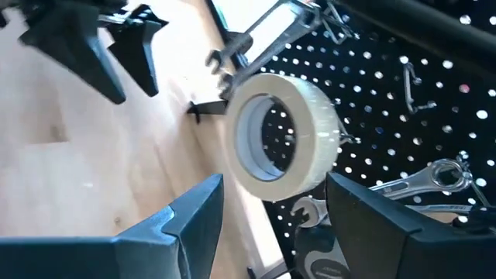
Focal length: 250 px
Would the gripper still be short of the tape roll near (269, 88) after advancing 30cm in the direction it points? No.
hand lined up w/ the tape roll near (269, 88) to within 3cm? Yes.
